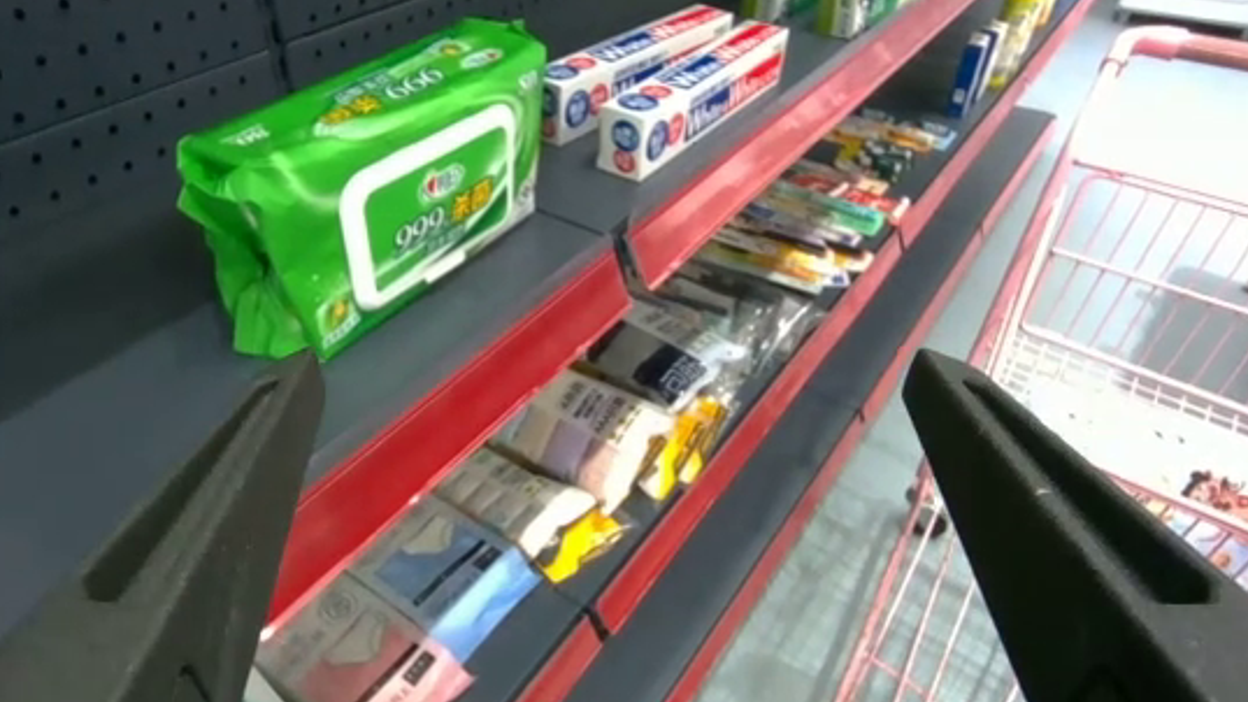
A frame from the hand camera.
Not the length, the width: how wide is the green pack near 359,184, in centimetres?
I'd put it at 10.6 centimetres.
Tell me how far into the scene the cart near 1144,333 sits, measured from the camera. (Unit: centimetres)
Roughly 190.6 centimetres.
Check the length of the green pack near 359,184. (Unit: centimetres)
18.4 centimetres or so.
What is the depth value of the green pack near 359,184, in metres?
Somewhere near 0.332 metres.
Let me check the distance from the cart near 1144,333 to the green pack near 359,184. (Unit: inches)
Somewhere around 87.8 inches.
